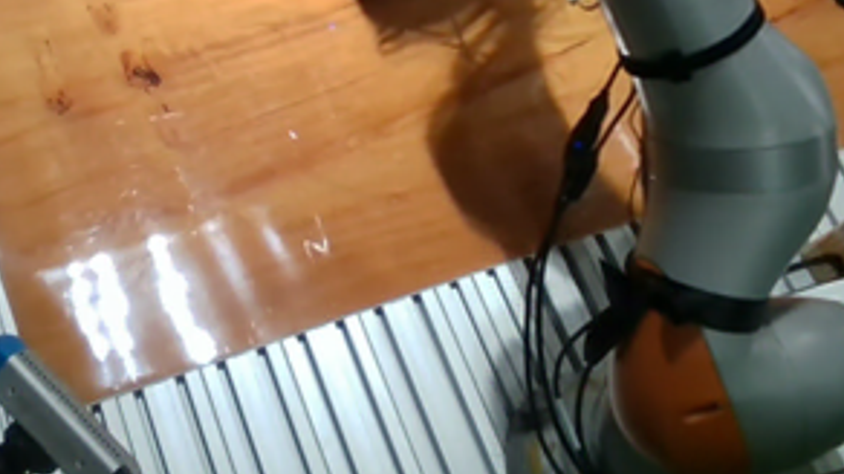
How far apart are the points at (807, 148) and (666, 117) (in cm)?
9.9
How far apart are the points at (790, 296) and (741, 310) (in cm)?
9.7
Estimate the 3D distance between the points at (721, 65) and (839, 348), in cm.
25.2
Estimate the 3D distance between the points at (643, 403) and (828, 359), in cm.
14.4
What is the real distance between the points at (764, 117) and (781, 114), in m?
0.012
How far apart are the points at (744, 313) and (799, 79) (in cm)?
17.2
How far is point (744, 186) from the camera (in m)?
0.934
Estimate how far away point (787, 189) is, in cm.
93.3
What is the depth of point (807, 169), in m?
0.934
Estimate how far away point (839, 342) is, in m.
0.991
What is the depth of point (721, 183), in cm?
94.0
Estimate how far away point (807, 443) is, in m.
0.957
